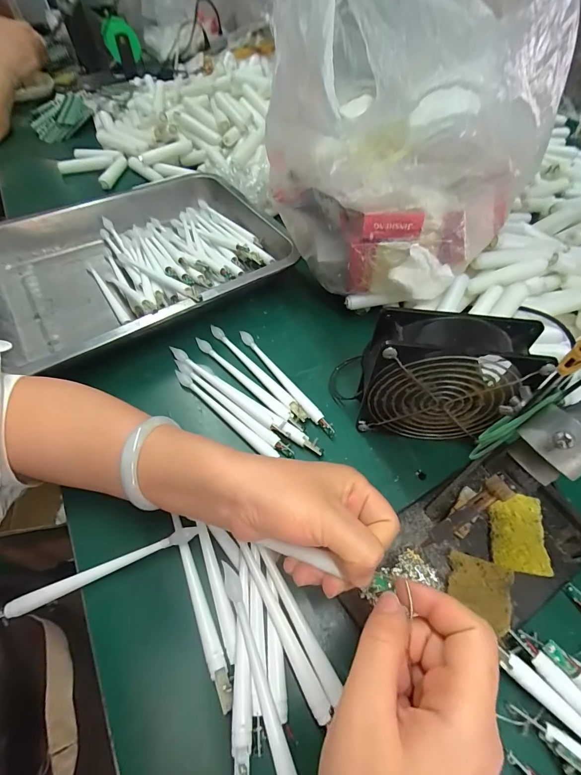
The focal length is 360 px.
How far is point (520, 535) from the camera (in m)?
0.27
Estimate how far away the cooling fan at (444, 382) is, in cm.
29.3
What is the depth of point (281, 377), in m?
0.36
